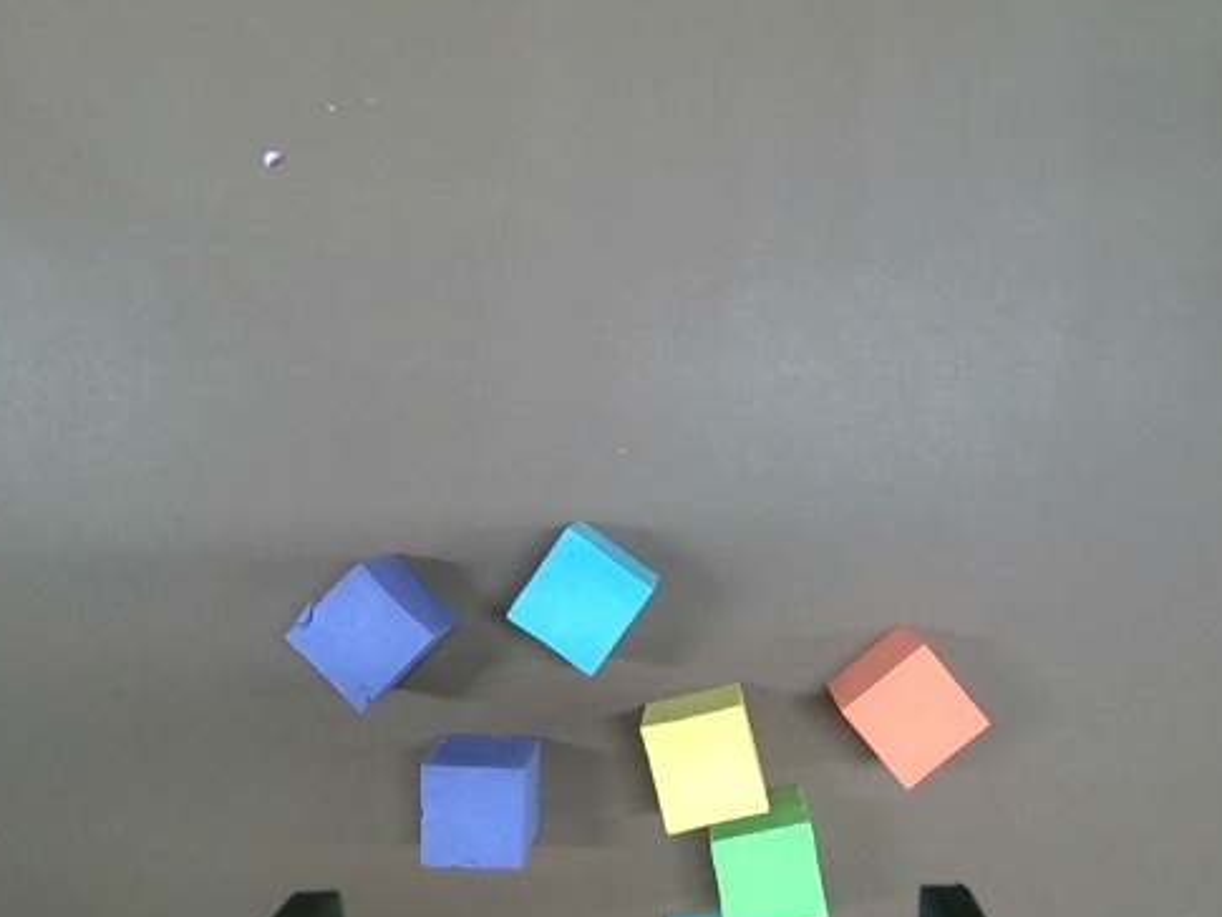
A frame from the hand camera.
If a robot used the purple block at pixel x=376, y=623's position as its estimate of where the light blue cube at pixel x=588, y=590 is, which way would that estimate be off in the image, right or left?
left
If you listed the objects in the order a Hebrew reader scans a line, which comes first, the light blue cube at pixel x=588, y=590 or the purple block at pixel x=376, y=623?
the light blue cube
